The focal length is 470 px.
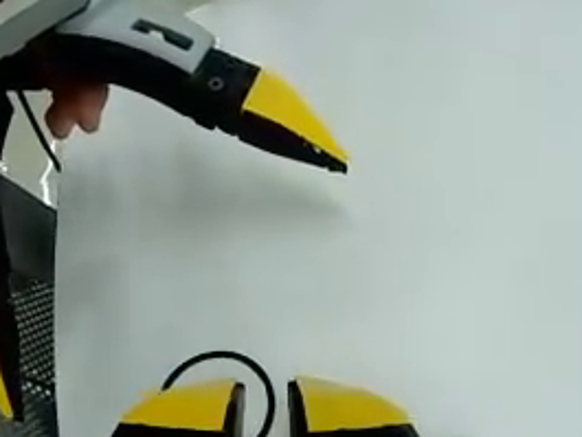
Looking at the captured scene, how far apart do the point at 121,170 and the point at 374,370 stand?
19.4 centimetres

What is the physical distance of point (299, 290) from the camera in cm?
17.7

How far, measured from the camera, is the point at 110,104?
0.339 meters

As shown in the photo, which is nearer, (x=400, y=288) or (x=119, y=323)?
(x=400, y=288)

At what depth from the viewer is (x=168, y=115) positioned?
0.982 ft

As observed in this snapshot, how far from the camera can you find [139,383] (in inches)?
6.44

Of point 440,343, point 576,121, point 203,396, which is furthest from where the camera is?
point 576,121

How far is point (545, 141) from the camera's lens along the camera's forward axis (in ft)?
0.634

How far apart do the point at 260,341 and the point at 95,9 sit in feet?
0.481

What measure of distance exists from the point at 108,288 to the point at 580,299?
0.639 ft

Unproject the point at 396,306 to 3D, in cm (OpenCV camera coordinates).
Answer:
(3.7, 3.2, 16.1)

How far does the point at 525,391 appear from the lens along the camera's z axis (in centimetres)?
12.6

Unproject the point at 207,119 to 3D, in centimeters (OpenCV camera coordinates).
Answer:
(-3.3, -3.9, 18.0)

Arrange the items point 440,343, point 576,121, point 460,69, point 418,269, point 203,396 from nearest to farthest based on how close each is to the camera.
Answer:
point 203,396 → point 440,343 → point 418,269 → point 576,121 → point 460,69

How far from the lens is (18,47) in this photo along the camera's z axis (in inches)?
5.80

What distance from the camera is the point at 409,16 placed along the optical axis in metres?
0.311

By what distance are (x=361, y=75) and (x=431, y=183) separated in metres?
0.104

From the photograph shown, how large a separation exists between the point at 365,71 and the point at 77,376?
9.00 inches

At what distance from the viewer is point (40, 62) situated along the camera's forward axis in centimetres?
16.9

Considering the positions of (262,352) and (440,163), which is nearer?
(262,352)

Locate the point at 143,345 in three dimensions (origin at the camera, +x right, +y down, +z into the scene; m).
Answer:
(-0.058, 0.052, 0.176)

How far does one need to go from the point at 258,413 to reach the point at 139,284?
0.085 metres

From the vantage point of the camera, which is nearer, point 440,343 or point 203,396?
point 203,396
